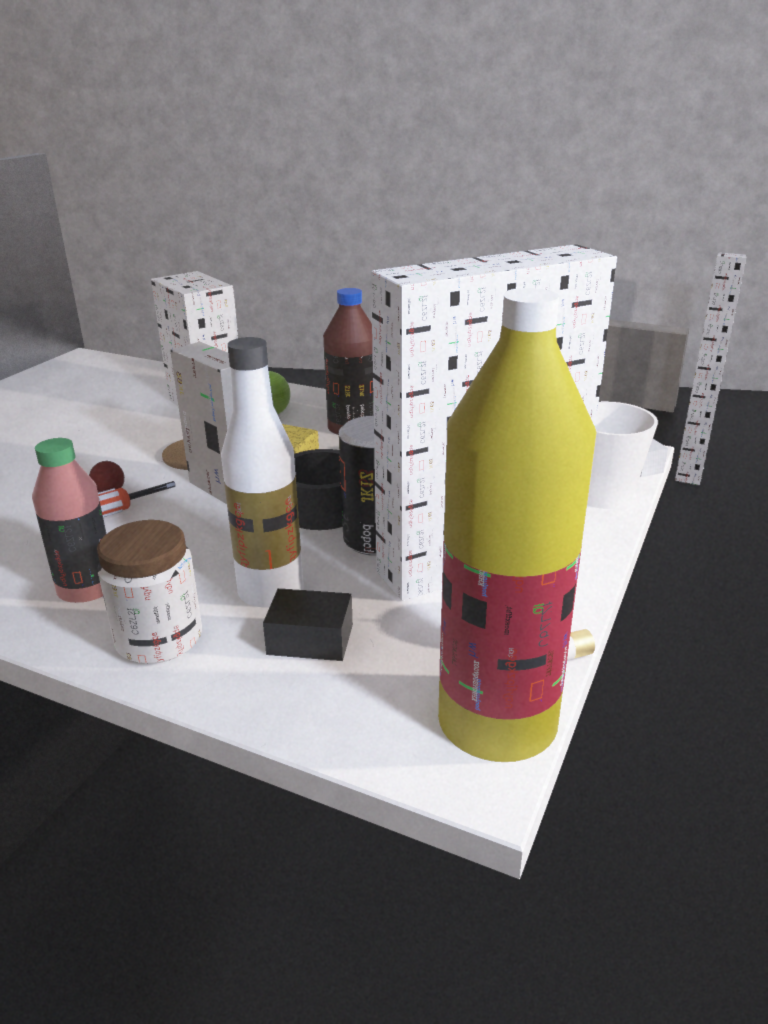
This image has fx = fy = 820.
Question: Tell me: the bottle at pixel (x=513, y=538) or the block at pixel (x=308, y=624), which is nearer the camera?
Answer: The bottle.

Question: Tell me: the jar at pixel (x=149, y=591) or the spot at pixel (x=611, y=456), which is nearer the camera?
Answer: The jar at pixel (x=149, y=591).

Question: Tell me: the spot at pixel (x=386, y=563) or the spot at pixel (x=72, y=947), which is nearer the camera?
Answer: The spot at pixel (x=386, y=563).

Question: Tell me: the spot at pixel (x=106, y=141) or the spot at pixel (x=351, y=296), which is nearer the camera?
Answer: The spot at pixel (x=351, y=296).

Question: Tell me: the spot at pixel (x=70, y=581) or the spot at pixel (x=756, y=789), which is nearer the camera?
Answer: The spot at pixel (x=70, y=581).

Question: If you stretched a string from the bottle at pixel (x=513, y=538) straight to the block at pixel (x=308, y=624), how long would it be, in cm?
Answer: 23.1 centimetres.

